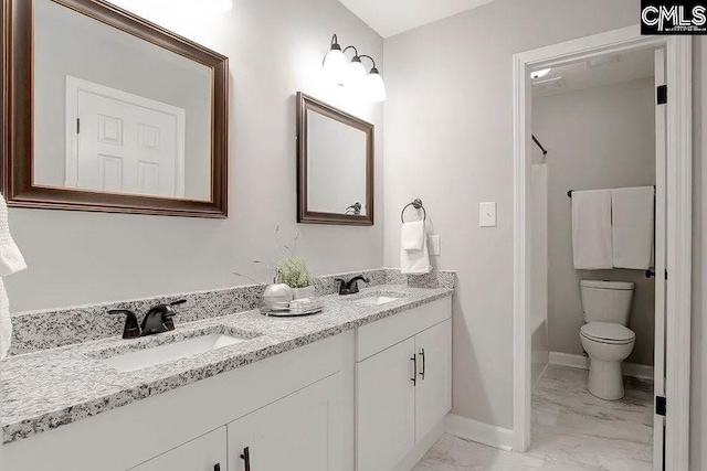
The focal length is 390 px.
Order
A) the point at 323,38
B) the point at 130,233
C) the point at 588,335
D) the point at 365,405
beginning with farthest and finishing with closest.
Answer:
the point at 588,335 → the point at 323,38 → the point at 365,405 → the point at 130,233

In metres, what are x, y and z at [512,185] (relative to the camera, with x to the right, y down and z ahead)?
(0.87, -0.27, 2.14)

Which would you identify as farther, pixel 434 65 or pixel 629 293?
pixel 629 293

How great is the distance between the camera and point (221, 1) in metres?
1.42

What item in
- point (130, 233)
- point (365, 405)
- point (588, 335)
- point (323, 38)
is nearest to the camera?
point (130, 233)

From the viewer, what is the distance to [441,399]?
2176 millimetres

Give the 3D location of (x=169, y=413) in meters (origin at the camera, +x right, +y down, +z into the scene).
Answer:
(-0.41, 0.40, 0.87)

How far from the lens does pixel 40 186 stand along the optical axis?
1.08 metres

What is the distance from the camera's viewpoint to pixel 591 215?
3.26 meters

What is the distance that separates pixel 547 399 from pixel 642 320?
3.85ft

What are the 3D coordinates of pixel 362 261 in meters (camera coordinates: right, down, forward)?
(0.06, 0.16, 2.42)

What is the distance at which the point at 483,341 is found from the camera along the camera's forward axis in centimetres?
225

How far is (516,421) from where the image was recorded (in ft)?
6.95

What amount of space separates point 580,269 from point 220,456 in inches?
132

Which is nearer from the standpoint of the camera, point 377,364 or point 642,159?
point 377,364

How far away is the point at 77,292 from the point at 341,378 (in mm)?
896

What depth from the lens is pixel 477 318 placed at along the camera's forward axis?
2264 millimetres

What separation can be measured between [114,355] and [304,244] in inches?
39.7

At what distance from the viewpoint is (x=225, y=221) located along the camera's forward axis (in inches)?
62.4

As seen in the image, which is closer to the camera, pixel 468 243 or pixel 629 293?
pixel 468 243

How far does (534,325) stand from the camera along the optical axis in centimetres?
299

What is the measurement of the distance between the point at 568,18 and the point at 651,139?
1724 millimetres

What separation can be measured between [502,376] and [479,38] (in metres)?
1.94
